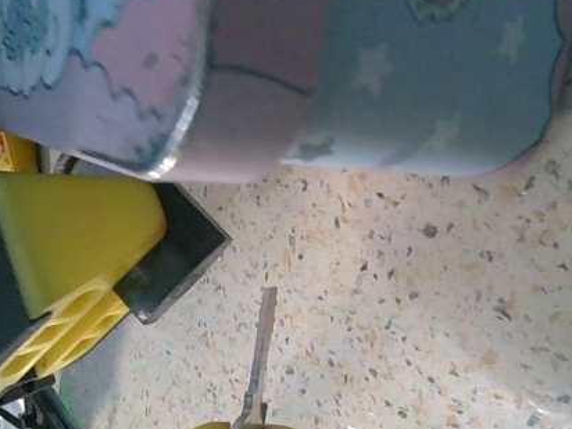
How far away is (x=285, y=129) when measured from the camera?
0.217 ft

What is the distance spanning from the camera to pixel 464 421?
122mm

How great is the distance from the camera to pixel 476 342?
0.12m

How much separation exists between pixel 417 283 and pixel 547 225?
34 millimetres

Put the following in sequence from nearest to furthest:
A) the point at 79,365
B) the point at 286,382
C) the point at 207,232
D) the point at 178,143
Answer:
the point at 178,143 < the point at 207,232 < the point at 286,382 < the point at 79,365

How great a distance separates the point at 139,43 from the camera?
2.52 inches

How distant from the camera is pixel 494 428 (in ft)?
0.38

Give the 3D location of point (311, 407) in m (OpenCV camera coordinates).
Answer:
(0.008, 0.059, 0.163)

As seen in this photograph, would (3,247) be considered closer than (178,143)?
No

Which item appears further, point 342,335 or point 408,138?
point 342,335

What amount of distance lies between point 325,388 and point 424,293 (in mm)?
48

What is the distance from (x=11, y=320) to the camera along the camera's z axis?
0.11m

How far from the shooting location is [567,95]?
0.342 ft

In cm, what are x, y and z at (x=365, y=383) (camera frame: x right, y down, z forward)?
(2.1, 4.6, 14.6)

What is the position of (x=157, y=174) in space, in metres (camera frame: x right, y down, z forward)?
(-0.016, -0.005, 0.066)

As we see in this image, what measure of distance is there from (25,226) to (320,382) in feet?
0.31

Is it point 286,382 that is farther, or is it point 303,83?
point 286,382

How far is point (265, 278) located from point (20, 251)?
85 millimetres

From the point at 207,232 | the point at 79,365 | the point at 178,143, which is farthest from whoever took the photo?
the point at 79,365

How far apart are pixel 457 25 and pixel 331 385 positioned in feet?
0.36

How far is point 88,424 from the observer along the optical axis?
0.35 meters

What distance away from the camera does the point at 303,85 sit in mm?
64

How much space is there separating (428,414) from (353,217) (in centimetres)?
5.3
